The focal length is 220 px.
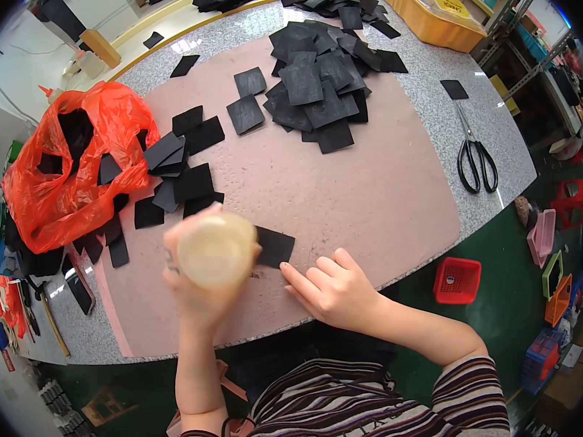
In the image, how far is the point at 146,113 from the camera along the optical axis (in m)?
0.313

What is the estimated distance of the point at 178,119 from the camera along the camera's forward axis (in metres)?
0.341

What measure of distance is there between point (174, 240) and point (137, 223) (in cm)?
22.1

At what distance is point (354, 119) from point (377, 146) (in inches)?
2.18

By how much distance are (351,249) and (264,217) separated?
0.133 meters

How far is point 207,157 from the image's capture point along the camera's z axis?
1.083ft

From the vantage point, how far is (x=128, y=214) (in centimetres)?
32.4

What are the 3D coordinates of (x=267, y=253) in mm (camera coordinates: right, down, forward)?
(-33, 48, 307)

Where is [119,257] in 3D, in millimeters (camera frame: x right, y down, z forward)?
(-311, 70, 313)

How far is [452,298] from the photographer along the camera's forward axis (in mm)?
872

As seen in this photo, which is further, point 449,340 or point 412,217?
point 412,217

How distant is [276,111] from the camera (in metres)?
0.317

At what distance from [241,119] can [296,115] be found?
0.092 m

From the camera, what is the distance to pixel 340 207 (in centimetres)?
31.6

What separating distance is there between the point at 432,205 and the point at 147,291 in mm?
498

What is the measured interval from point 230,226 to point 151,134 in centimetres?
29.8

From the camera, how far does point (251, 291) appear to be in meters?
0.305

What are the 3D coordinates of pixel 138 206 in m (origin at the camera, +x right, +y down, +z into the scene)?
(-0.267, -0.021, 0.324)

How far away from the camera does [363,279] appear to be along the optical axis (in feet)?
0.867
